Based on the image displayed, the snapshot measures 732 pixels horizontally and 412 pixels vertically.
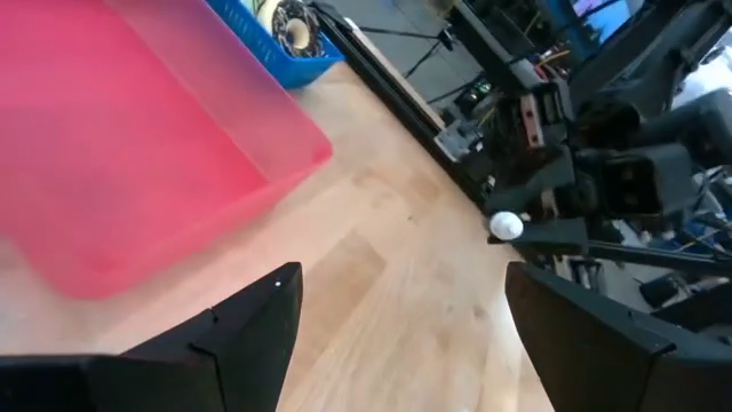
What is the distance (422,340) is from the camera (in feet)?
1.07

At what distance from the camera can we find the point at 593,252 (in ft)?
1.82

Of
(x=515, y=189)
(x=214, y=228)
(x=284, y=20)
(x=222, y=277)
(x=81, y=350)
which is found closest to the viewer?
(x=81, y=350)

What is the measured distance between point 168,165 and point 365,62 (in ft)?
1.38

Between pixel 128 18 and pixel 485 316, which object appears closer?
pixel 128 18

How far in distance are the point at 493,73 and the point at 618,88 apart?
1.971ft

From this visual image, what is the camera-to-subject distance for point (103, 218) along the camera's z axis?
211 mm

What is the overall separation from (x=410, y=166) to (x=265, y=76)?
27.1 centimetres

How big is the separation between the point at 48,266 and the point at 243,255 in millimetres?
107

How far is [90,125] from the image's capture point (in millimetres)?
239

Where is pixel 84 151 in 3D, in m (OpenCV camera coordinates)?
(-0.176, -0.037, 0.226)

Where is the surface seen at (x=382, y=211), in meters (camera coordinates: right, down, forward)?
(0.015, 0.000, 0.407)

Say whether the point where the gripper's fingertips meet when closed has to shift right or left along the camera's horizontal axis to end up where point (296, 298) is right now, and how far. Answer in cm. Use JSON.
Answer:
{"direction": "left", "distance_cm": 3.0}

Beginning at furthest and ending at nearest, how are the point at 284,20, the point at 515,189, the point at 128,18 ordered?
the point at 284,20
the point at 128,18
the point at 515,189

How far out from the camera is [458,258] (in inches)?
17.80

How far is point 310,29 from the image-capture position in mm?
407

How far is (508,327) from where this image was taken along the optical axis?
17.05 inches

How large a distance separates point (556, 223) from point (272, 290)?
0.24 metres

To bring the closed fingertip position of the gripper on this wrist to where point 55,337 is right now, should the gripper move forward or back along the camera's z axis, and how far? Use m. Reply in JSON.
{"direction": "forward", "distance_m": 0.058}

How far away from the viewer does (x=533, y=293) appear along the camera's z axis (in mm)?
92

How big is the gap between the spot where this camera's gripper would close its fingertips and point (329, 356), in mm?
171

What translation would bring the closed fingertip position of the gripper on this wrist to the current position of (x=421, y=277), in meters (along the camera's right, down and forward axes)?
(0.044, 0.049, 0.272)

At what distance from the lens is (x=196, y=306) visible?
0.712ft

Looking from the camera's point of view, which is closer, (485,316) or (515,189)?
(515,189)

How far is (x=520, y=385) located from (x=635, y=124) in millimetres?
274

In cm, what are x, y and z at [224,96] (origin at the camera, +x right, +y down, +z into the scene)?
(-12.1, -9.5, 30.9)
